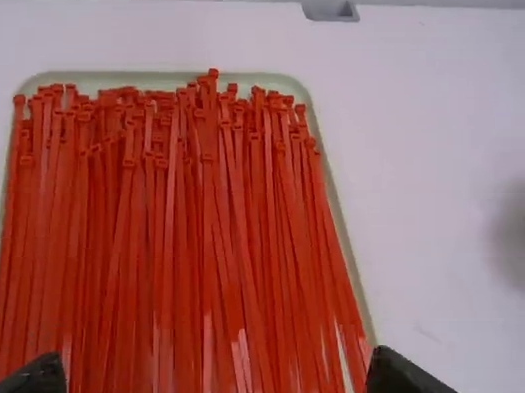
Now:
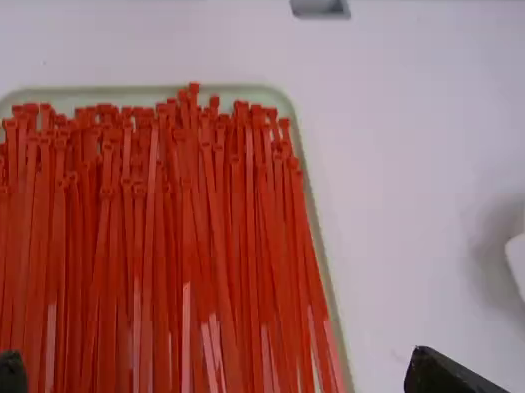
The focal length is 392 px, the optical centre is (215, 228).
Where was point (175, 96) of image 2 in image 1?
[195, 81]
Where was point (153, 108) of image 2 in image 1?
[174, 92]
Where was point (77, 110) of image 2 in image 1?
[100, 91]
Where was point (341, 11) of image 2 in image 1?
[351, 16]
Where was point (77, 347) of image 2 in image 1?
[97, 311]
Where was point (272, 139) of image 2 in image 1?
[289, 122]
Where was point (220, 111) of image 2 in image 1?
[238, 96]
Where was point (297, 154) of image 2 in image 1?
[314, 137]
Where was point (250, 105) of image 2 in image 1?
[267, 91]
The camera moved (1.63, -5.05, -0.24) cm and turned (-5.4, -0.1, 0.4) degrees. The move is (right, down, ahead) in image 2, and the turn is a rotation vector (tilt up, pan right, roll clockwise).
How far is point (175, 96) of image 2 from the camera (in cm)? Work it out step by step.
Same point in image 1: (195, 81)
Lens distortion: small
Corrected for the turn = (195, 81) rotated by (5.4, 0.1, -0.4) degrees = (194, 37)
Parallax in y = 37 − 96 = -59 px
Pixels from centre = 37 − 228 = -191 px
Depth = (focal length × move down − pixels from centre × move ahead) ÷ parallax = (392 × (-5.05) − (-191) × (-0.24)) ÷ (-59) = (-1979.6 − 45.84) ÷ (-59) = -2025.44 ÷ (-59) = 34.3 cm
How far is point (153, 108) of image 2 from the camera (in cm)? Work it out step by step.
Same point in image 1: (174, 92)
Lens distortion: small
Corrected for the turn = (174, 92) rotated by (5.4, 0.1, -0.4) degrees = (172, 49)
Parallax in y = 49 − 108 = -59 px
Pixels from centre = 49 − 228 = -179 px
Depth = (focal length × move down − pixels from centre × move ahead) ÷ parallax = (392 × (-5.05) − (-179) × (-0.24)) ÷ (-59) = (-1979.6 − 42.96) ÷ (-59) = -2022.56 ÷ (-59) = 34.3 cm
